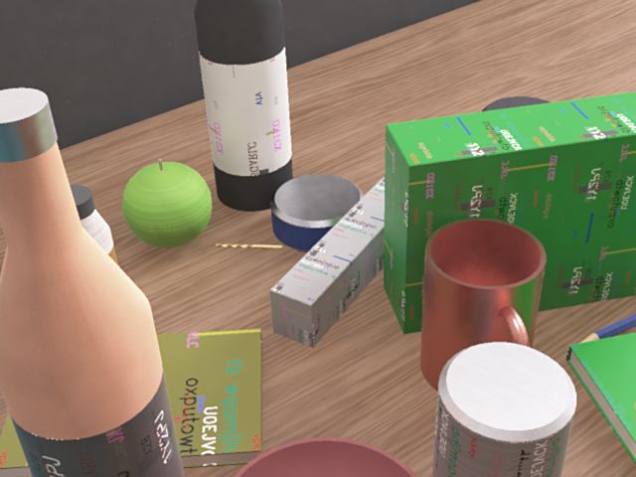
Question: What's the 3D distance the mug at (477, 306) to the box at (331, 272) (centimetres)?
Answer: 14.3

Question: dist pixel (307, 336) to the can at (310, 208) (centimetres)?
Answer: 14.1

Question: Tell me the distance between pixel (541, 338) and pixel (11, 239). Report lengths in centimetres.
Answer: 42.7

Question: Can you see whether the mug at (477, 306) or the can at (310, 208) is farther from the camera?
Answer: can

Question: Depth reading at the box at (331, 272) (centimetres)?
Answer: 64.8

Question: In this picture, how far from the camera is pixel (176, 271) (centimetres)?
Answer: 72.8

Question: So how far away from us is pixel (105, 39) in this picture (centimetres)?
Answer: 90.4

